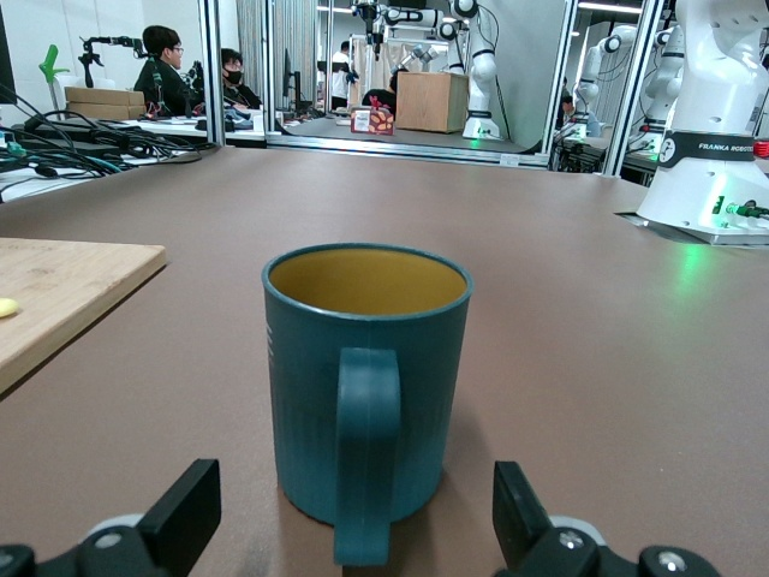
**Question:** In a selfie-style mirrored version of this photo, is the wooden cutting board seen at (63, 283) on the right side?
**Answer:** yes

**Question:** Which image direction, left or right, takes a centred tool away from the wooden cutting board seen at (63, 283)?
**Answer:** right

